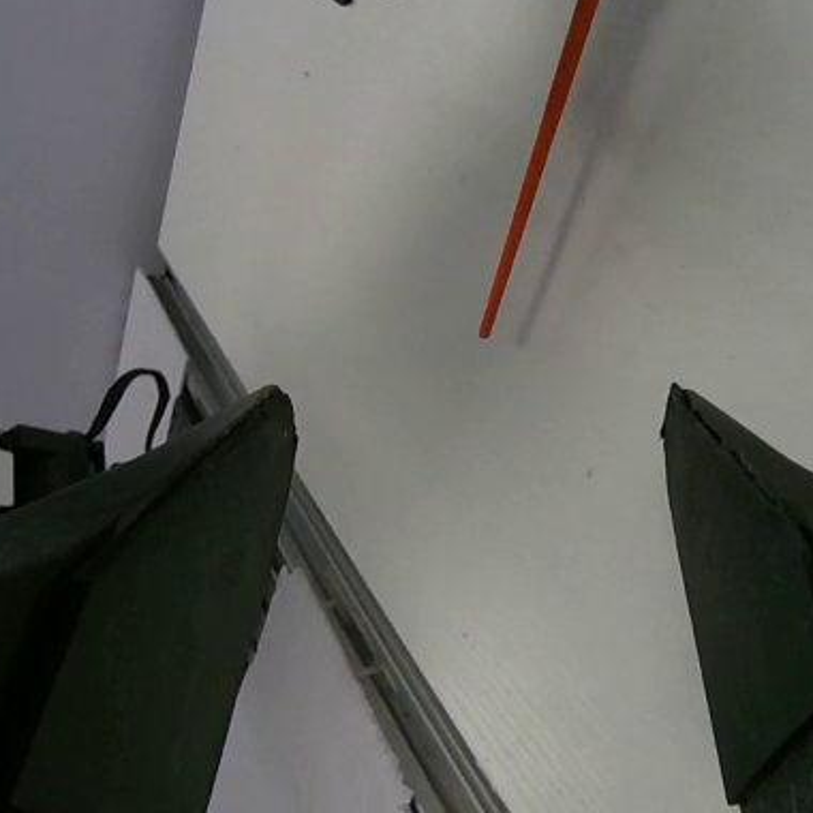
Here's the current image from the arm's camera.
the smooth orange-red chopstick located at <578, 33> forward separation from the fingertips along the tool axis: 16.8 centimetres
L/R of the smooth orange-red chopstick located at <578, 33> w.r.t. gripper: Right
